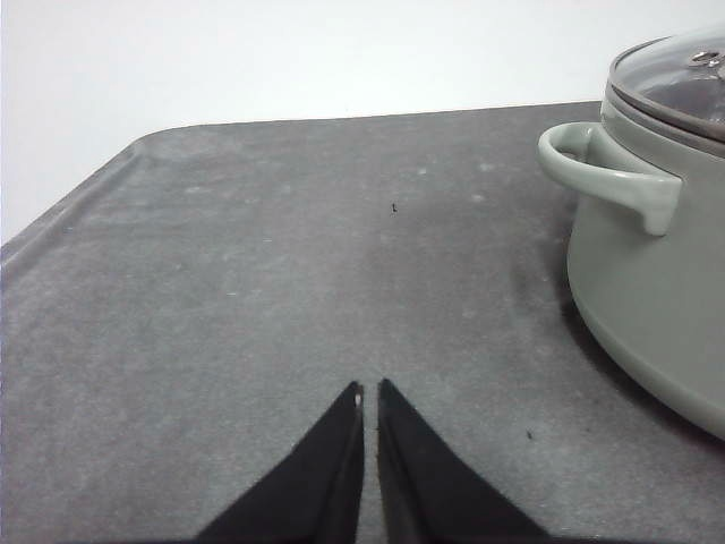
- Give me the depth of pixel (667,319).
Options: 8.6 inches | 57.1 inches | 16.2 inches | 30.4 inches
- 8.6 inches
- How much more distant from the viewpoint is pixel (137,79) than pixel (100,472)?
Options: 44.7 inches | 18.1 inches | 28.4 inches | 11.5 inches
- 18.1 inches
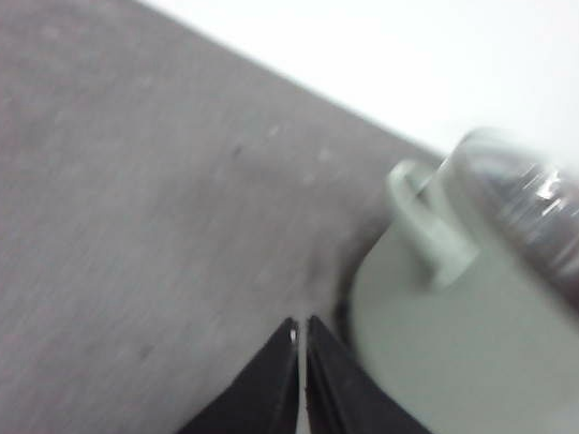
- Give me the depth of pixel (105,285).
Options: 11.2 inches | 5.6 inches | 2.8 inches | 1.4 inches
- 11.2 inches
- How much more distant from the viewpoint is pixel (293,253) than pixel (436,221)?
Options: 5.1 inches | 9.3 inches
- 5.1 inches
